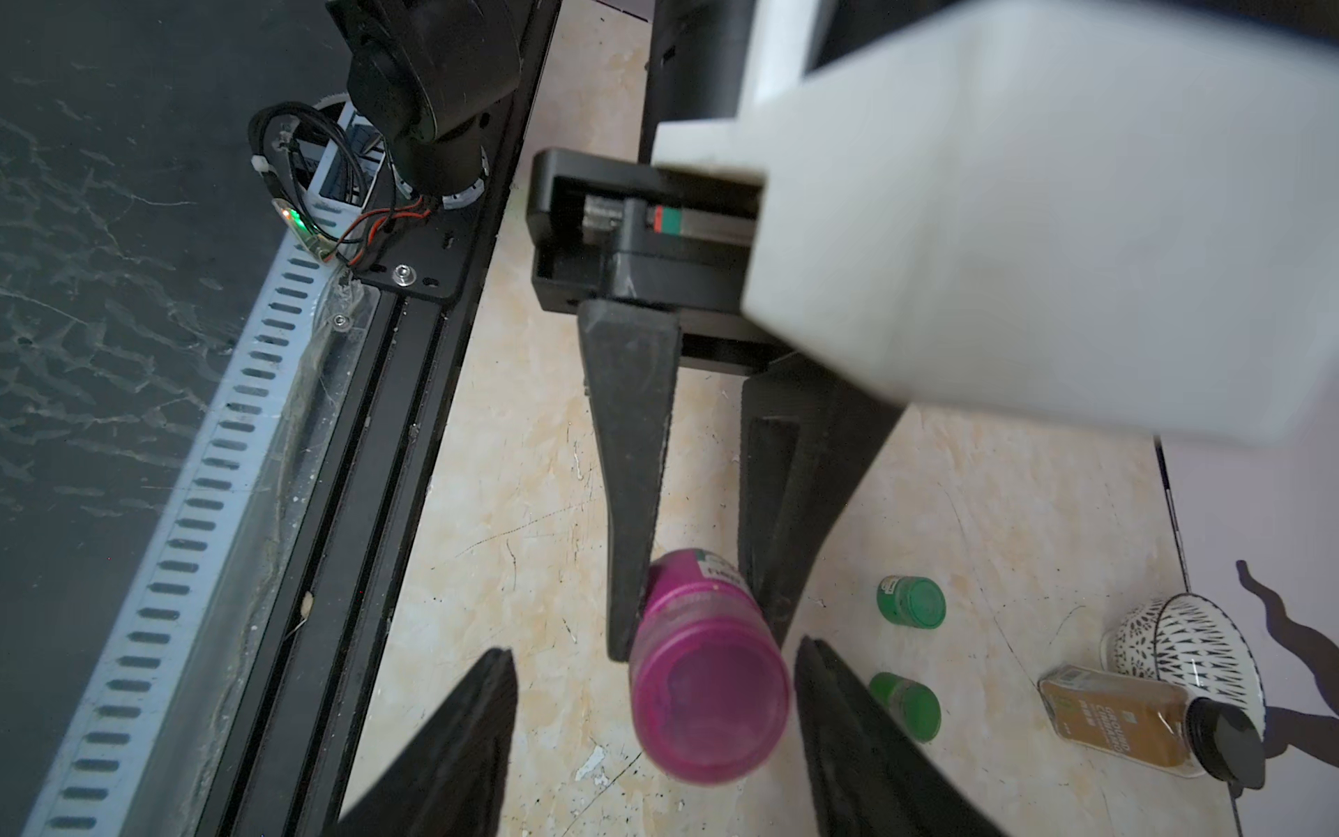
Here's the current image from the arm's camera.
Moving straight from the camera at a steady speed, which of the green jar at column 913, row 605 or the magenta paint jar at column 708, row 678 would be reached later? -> the green jar
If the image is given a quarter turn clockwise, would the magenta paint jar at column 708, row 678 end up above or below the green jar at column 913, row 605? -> above
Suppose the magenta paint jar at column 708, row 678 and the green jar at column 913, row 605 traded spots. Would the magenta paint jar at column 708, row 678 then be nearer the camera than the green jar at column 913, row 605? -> no
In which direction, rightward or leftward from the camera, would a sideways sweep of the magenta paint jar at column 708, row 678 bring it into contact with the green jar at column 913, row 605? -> rightward
